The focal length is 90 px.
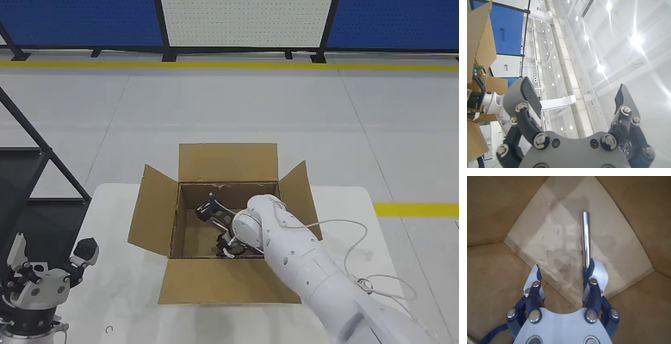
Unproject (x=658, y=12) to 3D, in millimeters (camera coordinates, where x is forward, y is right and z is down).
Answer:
(1887, 2286, -1837)

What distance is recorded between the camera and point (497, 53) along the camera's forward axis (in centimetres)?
266.3

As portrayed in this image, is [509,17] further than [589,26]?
No

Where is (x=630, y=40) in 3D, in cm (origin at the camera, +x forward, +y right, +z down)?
(264.1, 196.6, -138.8)

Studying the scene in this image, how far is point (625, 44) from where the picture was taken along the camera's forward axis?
2.858m

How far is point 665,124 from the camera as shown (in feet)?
7.106

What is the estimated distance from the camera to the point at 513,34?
2.260 meters

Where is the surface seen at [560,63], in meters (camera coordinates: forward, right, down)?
(5.581, -0.520, -1.296)

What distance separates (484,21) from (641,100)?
351.9 centimetres

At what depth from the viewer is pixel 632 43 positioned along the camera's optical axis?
263.5cm

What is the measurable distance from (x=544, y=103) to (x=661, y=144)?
4.507m

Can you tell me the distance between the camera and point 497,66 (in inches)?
125.11

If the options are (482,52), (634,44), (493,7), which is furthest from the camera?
(634,44)

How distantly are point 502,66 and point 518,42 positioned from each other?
1.256 meters

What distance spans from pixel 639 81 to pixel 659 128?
56.68 inches

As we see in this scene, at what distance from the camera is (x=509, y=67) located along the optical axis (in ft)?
11.042

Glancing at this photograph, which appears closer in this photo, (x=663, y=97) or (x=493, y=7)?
(x=493, y=7)

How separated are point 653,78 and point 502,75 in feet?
17.005

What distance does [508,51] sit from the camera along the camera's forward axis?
2.703 meters

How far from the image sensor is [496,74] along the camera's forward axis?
356.2 cm

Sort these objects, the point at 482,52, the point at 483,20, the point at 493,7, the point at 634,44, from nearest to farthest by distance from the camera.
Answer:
the point at 483,20 < the point at 482,52 < the point at 493,7 < the point at 634,44

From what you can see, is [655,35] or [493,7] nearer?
[493,7]

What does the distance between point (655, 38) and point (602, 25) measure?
1995mm
